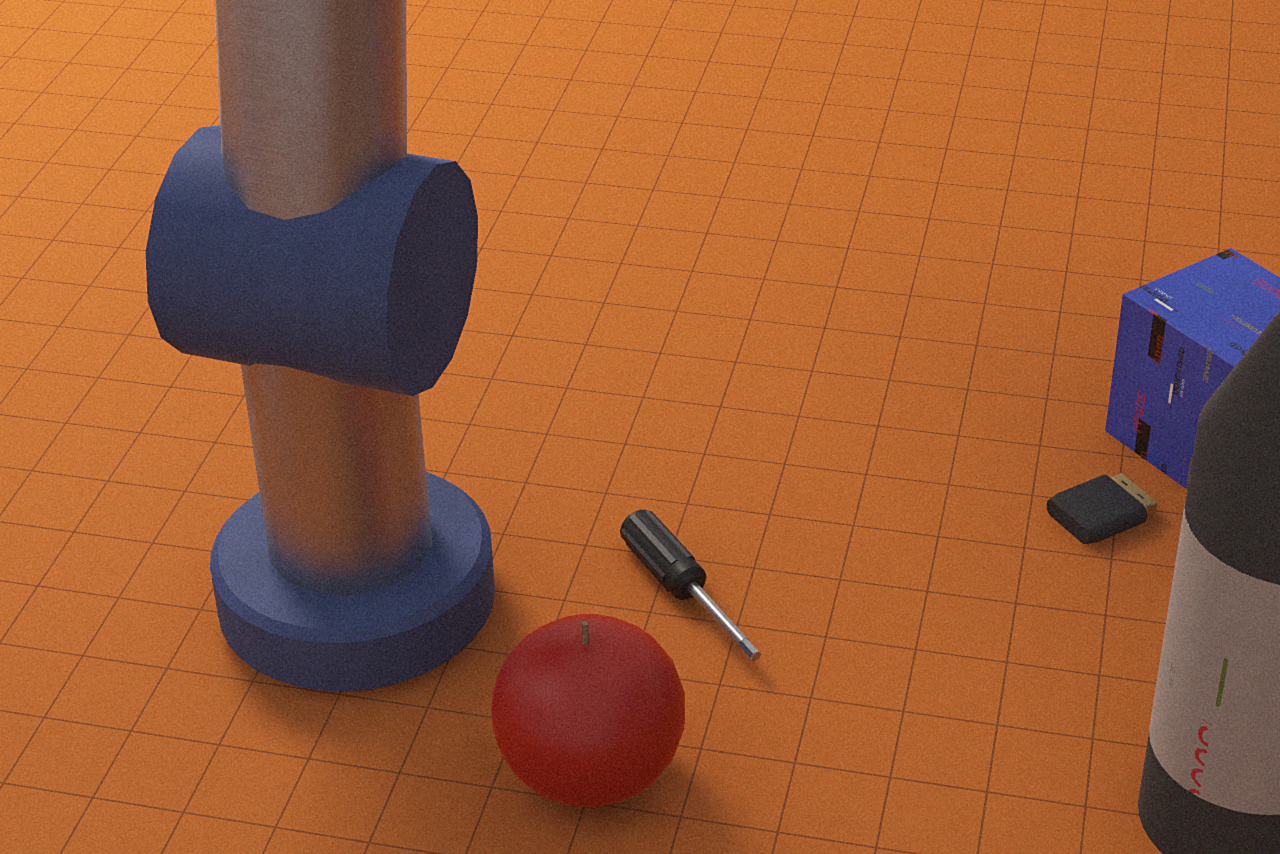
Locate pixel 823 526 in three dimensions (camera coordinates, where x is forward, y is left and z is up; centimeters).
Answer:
(105.9, -8.4, -4.5)

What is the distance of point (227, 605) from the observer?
0.97 metres

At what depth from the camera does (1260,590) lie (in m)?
0.80

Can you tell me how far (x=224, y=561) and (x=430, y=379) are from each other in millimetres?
143

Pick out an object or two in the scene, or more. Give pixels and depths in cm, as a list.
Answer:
- screwdriver (676, 569): 101.0 cm

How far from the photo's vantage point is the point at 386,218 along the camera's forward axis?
33.97 inches

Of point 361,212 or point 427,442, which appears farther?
point 427,442

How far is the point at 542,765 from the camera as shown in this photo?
885 millimetres

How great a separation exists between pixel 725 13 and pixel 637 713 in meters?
0.70

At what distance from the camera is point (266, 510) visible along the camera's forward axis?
3.180 feet

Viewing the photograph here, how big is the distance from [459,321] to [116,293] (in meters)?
0.35

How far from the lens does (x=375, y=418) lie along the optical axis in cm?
92.6

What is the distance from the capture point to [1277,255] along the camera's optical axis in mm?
1235

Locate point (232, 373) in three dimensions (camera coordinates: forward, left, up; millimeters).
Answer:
(1164, 205, 27)

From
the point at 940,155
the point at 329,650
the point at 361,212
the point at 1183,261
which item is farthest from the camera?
the point at 940,155

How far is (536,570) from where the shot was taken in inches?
40.86

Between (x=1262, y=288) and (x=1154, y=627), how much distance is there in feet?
0.58

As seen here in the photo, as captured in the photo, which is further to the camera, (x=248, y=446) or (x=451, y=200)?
(x=248, y=446)
